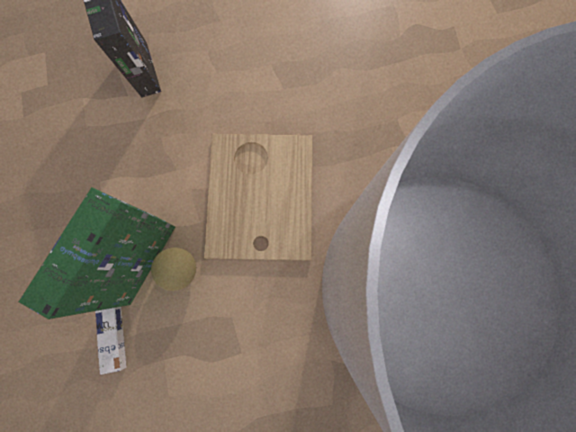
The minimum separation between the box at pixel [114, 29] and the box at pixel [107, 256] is 0.133 m.
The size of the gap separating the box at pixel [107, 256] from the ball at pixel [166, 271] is 0.006 m.
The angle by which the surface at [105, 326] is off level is 0 degrees.
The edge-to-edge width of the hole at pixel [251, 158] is 0.035 m.
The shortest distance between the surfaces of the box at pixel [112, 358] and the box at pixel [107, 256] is 0.005 m.
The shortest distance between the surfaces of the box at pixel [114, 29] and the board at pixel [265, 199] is 0.078 m.
